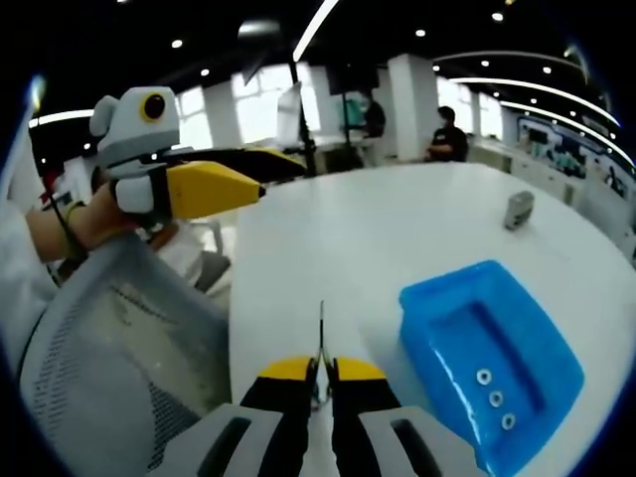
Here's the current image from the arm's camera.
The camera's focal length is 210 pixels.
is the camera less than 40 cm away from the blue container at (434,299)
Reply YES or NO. YES
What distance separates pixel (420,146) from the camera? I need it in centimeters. 315.5 cm
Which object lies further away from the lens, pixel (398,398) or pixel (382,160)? pixel (382,160)
